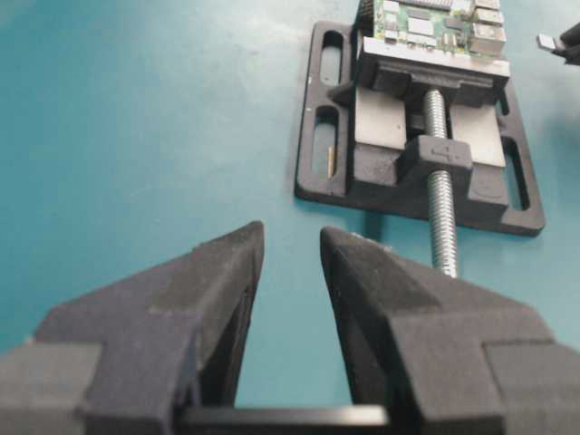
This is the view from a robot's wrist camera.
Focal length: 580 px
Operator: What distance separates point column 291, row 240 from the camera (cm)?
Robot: About 34.8 cm.
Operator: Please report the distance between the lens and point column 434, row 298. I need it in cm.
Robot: 8.6 cm.
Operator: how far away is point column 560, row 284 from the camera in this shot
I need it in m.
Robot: 0.357 m from the camera.
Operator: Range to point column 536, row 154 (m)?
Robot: I'd say 0.431 m.
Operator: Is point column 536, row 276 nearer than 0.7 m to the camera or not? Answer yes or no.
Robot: yes
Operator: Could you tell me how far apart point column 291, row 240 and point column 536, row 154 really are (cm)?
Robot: Roughly 21.2 cm in a straight line.
